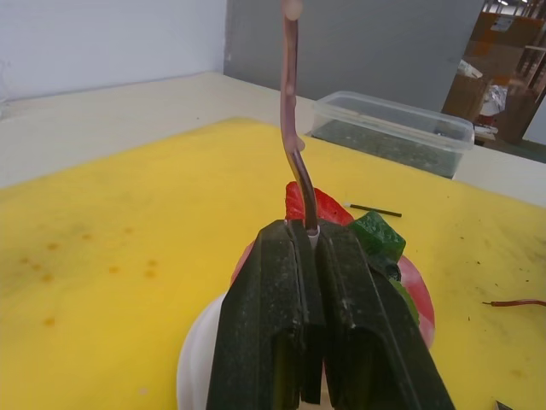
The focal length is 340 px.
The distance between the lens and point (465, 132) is 45.3 centimeters.
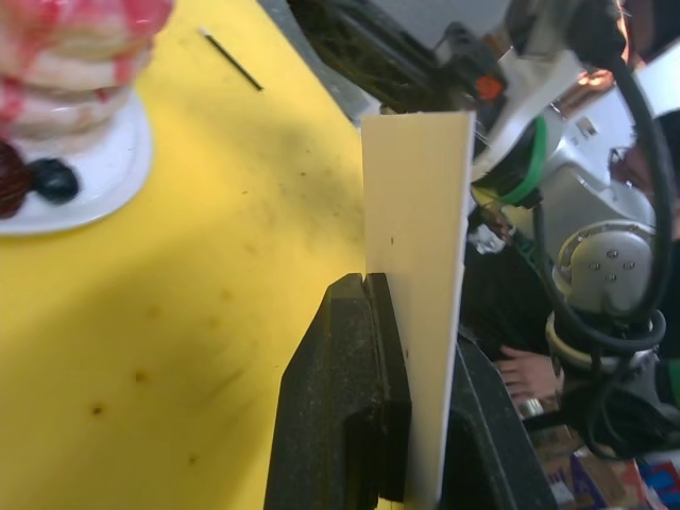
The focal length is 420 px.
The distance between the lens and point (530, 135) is 20.9 centimeters.
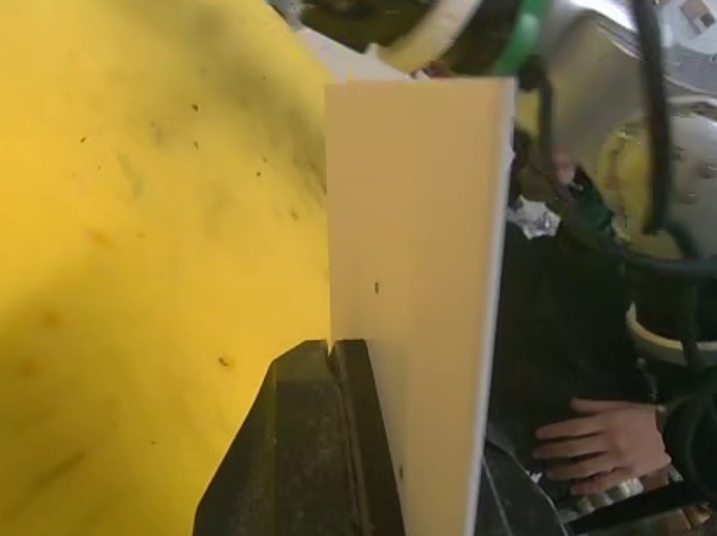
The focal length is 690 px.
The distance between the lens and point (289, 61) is 34.7 centimeters.
